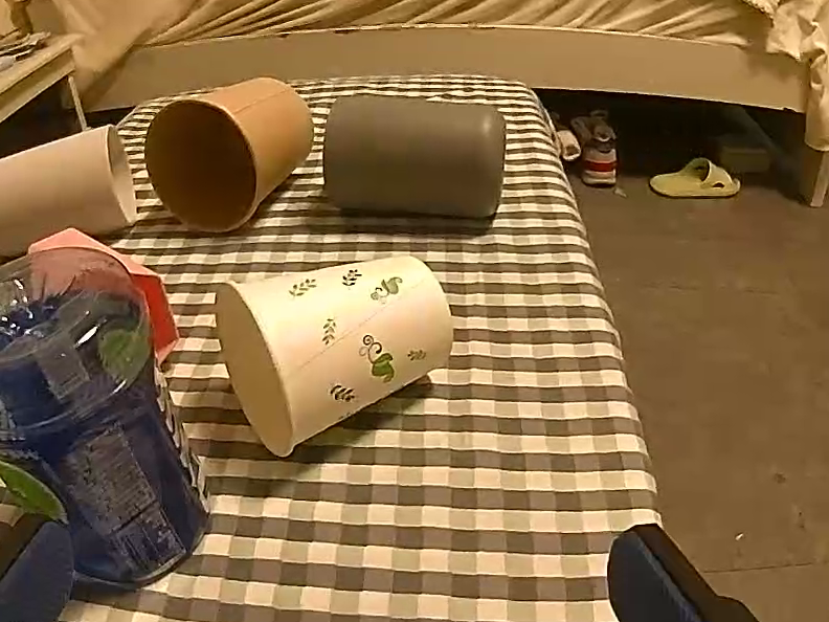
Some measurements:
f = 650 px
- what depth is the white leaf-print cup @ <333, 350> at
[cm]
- 23.3 centimeters
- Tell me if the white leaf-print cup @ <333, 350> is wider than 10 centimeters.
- no
